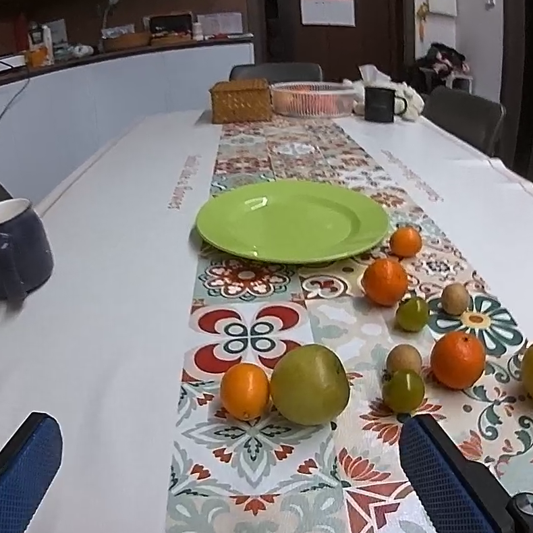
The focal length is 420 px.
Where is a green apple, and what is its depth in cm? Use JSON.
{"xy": [309, 384], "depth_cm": 22.9}
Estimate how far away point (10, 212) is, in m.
0.402
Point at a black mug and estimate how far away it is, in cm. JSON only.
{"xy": [380, 102], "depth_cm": 94.8}
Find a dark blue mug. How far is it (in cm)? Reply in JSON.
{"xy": [9, 247], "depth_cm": 34.9}
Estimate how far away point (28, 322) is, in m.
0.363
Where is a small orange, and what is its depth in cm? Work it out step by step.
Location: (245, 391)
Edge pixels: (244, 362), (244, 421)
Size in the image = 421 - 362 = 59 px
Real size: about 3.6 cm
Distance = focal length * real size / size in the image = 420 * 3.6 / 59 = 25.6 cm
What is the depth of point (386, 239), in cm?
44.0
